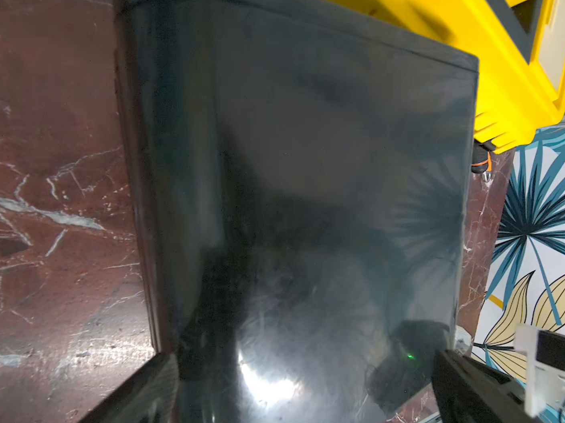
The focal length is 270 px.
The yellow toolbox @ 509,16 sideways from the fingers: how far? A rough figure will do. The side offset from the fingertips to the yellow toolbox @ 509,16 works out to 6 inches to the right.
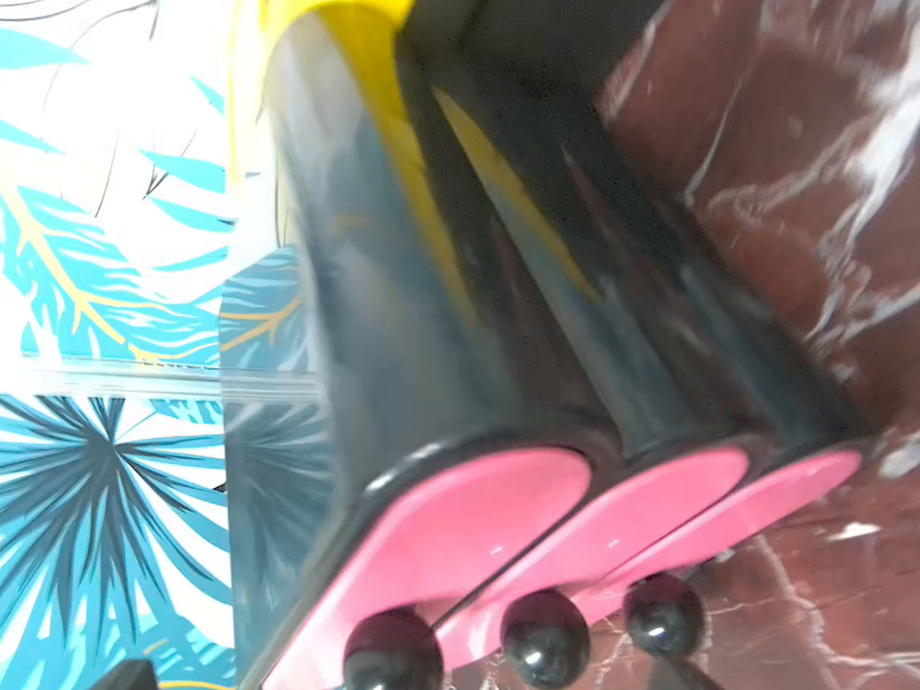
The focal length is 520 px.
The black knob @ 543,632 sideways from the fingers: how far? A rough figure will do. The side offset from the fingertips to the black knob @ 543,632 works out to 2 inches to the right.
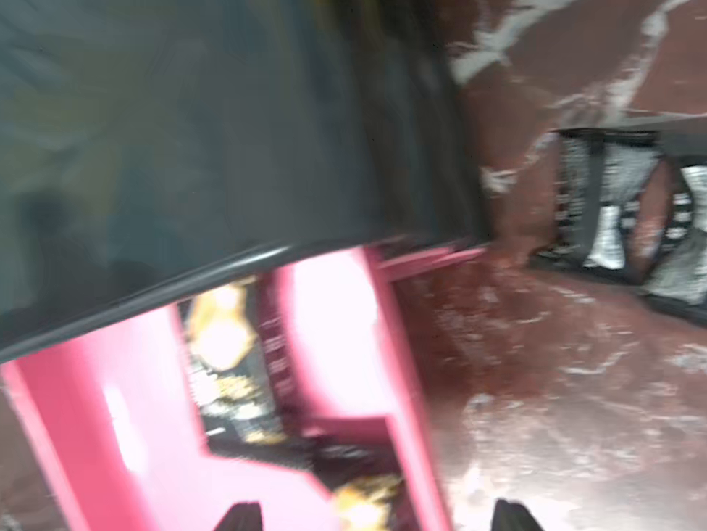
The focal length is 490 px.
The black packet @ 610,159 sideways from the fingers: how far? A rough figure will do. The side offset from the fingertips to the black packet @ 610,159 works out to 4 inches to the right.
